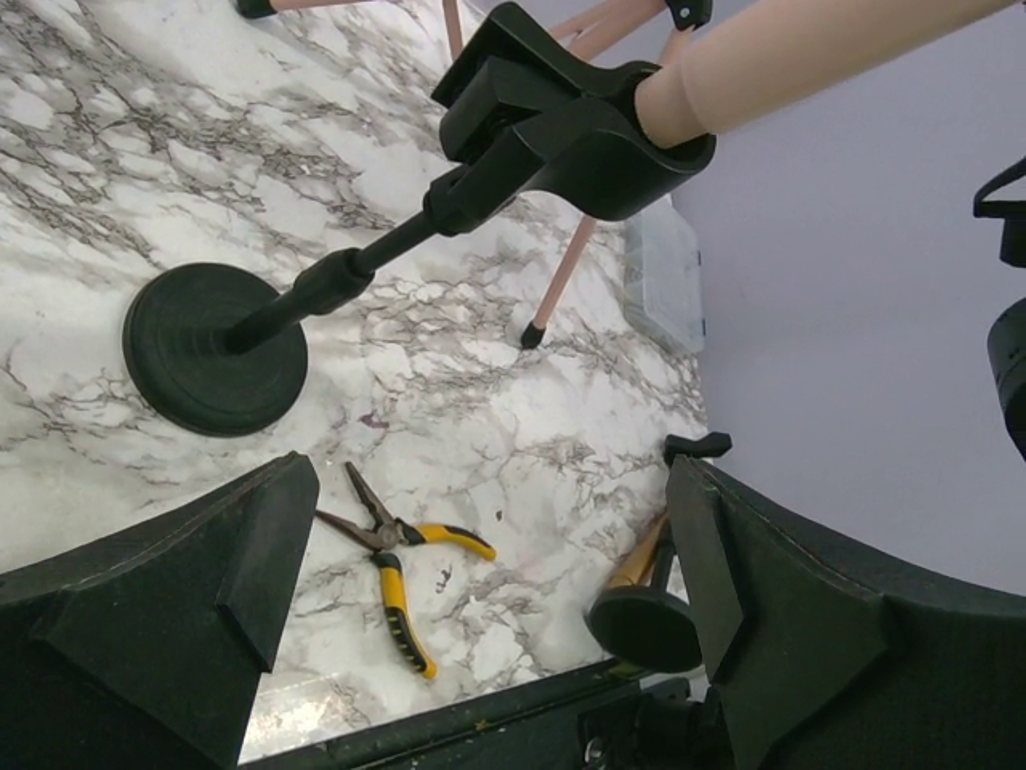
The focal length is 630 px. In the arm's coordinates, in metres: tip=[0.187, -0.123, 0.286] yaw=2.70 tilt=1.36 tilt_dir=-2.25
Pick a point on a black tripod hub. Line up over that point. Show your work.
Black tripod hub: at (539, 119)
Going straight down, the gripper lands at: (109, 561)
Gap right in the image ≈ 0.005 m
Gap up in the image ≈ 0.104 m
Image right, in the arm's axes = (cos(yaw), sin(yaw)) = (cos(2.70), sin(2.70)) = (-0.904, 0.427)
Image up, in the arm's axes = (-sin(yaw), cos(yaw)) = (-0.427, -0.904)
Move = gap right × image right + gap up × image up = 0.005 × (-0.904, 0.427) + 0.104 × (-0.427, -0.904) = (-0.049, -0.092) m
New position = tip + move = (0.187, -0.123) + (-0.049, -0.092) = (0.138, -0.215) m
Distance to move = √((-0.049)² + (-0.092)²) = 0.104 m
Lined up before moving (within 0.02 m)? 0.104 ≥ 0.02, so no
